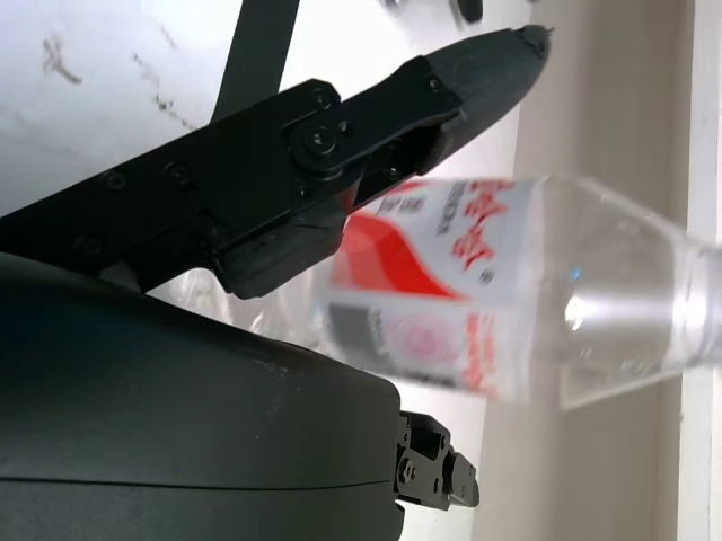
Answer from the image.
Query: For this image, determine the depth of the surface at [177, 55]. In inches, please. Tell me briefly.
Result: Approximately 6.1 inches.
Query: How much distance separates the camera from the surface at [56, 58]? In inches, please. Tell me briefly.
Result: Looks like 4.8 inches.
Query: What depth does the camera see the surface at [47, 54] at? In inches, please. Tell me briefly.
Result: It's roughly 4.7 inches from the lens.
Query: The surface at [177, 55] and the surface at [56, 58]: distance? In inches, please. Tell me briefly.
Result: 1.6 inches
